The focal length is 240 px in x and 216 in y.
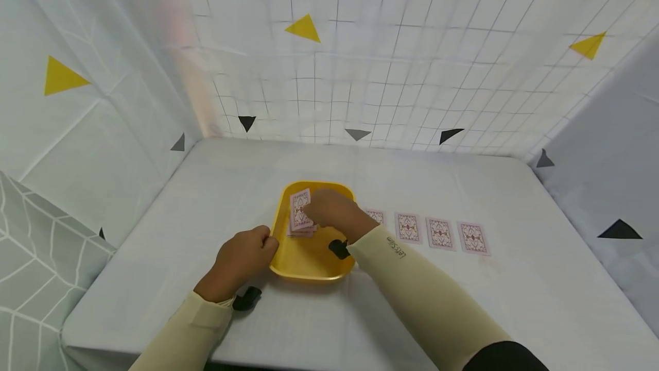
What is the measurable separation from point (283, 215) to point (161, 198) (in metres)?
0.311

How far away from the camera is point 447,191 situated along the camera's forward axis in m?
0.650

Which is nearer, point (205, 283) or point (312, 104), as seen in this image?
point (205, 283)

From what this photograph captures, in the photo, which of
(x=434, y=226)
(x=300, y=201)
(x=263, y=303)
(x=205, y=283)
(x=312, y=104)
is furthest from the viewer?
(x=312, y=104)

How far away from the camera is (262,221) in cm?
55.4

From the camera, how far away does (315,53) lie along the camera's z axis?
0.546m

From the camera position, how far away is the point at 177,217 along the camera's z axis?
1.811 ft

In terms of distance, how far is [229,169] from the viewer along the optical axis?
68.3cm

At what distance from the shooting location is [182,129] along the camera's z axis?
2.161 feet

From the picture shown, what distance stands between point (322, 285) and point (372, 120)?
1.606 feet

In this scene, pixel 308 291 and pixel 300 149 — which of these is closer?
pixel 308 291

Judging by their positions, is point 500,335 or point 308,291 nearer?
point 500,335

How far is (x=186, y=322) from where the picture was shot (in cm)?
32.2

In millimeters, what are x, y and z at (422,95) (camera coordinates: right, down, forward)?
(251, -253, 610)

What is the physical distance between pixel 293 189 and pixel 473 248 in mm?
416

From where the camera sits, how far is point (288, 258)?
1.621ft

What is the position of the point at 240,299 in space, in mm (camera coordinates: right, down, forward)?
(-137, 206, 407)

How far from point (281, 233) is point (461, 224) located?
0.416 m

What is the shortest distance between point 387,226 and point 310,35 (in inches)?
19.15

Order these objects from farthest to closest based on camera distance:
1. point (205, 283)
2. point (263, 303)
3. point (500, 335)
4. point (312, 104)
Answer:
point (312, 104) → point (263, 303) → point (205, 283) → point (500, 335)

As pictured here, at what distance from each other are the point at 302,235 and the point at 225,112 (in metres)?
0.453

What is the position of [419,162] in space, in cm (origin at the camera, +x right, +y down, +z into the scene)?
(29.0, -8.1, 72.9)

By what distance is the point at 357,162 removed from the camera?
2.350ft
